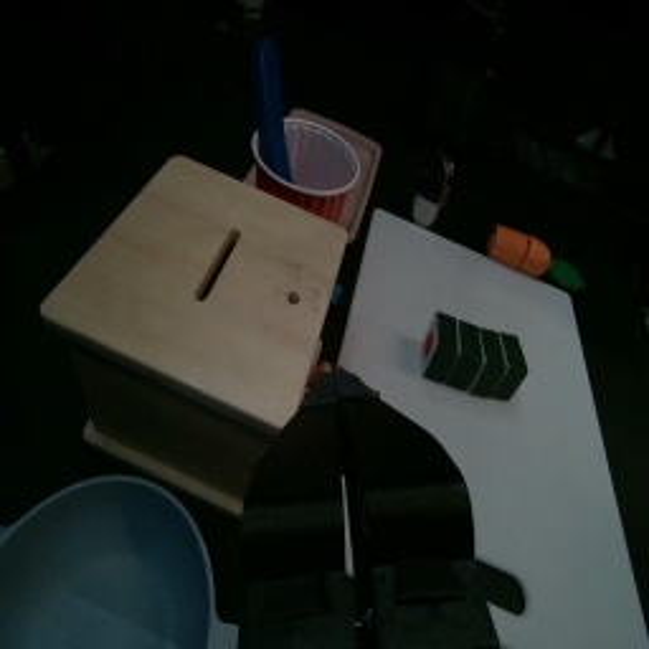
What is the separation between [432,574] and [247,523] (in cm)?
3.4

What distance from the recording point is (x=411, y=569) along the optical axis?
0.071 metres

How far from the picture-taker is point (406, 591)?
70 mm

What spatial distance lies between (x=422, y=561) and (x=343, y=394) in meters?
0.054

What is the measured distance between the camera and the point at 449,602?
0.068 m

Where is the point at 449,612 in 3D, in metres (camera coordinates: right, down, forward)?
(0.021, 0.037, 0.067)

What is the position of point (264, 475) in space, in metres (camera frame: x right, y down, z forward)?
(-0.013, 0.024, 0.084)

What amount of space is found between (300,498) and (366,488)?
1.6cm

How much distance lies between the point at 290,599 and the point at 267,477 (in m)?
0.020

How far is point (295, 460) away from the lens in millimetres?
89

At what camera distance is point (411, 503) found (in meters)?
0.074

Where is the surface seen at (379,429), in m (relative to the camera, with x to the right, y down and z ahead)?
(0.014, 0.020, 0.100)

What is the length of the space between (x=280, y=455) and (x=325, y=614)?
0.096 ft

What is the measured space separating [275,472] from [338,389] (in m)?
0.046

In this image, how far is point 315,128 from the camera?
25.8 centimetres

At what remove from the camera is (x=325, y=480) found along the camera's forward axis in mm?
83

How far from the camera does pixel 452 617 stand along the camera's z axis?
0.067 meters

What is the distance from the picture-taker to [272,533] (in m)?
0.071
